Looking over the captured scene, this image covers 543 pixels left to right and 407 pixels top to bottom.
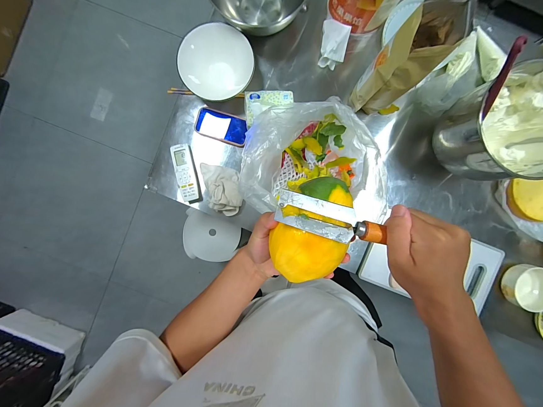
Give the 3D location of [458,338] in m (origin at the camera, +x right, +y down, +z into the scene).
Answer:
(0.202, 0.146, 0.247)

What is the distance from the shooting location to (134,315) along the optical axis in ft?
5.336

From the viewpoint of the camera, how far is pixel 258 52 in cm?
68.9

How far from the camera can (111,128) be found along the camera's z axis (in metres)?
1.570

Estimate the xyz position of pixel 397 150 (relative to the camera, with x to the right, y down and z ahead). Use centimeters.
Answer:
(42.4, -17.8, 76.8)

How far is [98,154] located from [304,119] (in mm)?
1690

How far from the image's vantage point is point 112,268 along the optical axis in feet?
5.050

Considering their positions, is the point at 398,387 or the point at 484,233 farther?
the point at 484,233

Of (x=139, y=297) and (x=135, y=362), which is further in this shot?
(x=139, y=297)

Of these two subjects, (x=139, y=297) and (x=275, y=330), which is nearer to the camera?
(x=275, y=330)

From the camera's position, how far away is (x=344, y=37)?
0.617 m

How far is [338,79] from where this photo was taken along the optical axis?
916 millimetres

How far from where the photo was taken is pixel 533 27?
4.067ft

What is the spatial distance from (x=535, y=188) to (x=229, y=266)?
0.834 meters

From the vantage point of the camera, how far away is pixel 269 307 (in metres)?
0.422

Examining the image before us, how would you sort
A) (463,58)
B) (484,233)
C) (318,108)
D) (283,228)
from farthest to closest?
(484,233) > (463,58) > (318,108) > (283,228)

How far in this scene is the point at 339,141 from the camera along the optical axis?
0.538 m

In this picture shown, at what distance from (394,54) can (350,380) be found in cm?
53.4

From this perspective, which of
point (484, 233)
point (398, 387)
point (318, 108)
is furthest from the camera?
point (484, 233)

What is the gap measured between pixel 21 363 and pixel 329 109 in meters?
1.981

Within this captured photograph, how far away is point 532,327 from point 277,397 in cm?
89.4

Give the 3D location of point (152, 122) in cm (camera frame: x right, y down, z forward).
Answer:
(-81.6, -55.3, 156.3)

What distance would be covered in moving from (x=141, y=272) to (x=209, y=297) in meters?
1.549
